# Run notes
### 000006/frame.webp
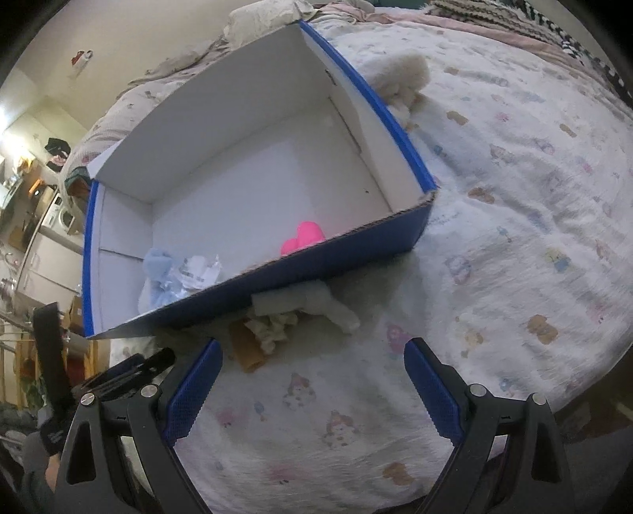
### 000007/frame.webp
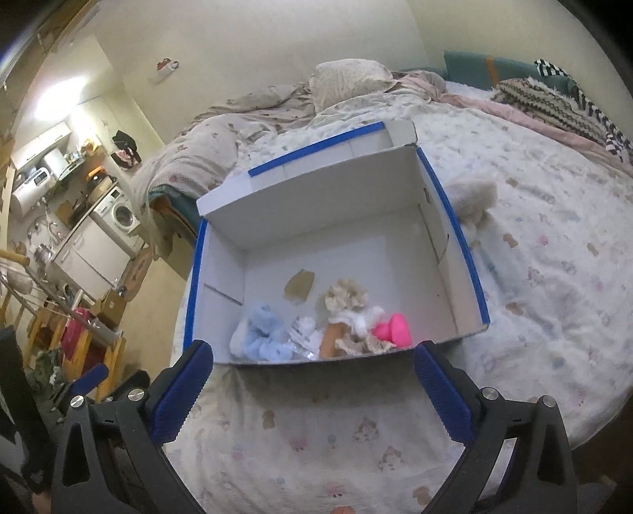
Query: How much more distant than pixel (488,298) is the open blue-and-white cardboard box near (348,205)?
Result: Around 8.7 centimetres
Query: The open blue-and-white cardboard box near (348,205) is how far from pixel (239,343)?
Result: Around 26.2 centimetres
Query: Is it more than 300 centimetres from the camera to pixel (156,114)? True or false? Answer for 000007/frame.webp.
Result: False
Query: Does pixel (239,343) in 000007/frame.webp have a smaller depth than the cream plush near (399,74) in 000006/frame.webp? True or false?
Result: False
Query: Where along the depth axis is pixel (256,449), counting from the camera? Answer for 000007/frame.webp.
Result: Around 25.4 centimetres
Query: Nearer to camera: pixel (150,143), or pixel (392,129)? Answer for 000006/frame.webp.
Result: Pixel (392,129)
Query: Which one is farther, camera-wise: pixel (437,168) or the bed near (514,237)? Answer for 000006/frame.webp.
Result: Pixel (437,168)
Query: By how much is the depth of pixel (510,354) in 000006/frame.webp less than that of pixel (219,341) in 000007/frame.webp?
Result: 20.1 centimetres
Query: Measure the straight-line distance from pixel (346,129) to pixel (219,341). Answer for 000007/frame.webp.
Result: Around 77.1 centimetres
